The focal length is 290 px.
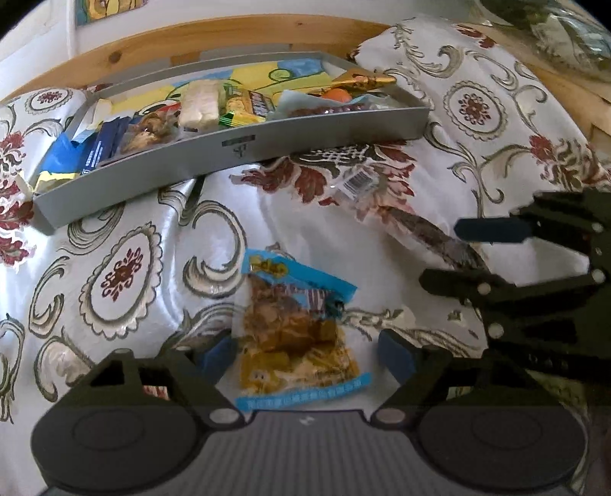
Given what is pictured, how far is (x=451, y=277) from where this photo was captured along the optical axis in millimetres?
143

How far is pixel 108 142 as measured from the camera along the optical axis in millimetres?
205

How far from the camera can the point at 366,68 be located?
0.984ft

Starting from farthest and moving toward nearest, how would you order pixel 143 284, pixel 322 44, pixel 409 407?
pixel 322 44, pixel 143 284, pixel 409 407

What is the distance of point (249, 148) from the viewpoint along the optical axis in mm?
190

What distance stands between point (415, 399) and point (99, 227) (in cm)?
23.1

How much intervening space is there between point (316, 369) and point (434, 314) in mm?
84

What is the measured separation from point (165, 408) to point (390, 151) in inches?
9.05

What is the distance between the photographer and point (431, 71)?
0.882 ft

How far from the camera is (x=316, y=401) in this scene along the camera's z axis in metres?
0.135

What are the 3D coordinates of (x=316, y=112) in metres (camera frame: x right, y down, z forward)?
(0.006, -0.113, 0.188)

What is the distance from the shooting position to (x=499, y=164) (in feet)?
0.718

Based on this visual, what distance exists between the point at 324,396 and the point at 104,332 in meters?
0.125

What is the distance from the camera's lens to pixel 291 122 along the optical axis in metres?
0.184

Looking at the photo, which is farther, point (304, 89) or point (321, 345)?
point (304, 89)

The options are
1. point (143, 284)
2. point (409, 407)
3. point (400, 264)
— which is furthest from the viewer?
point (400, 264)

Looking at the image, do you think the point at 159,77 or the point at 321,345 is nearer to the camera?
the point at 321,345

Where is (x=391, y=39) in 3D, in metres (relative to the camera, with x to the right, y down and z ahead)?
(0.117, -0.316, 0.290)

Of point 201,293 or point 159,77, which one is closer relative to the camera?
point 201,293

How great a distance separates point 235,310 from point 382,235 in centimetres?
10.7

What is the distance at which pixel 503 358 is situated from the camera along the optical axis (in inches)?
3.08

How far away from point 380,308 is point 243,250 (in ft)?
0.300

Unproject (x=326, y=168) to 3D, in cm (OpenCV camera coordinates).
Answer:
(1.3, -7.1, 19.9)
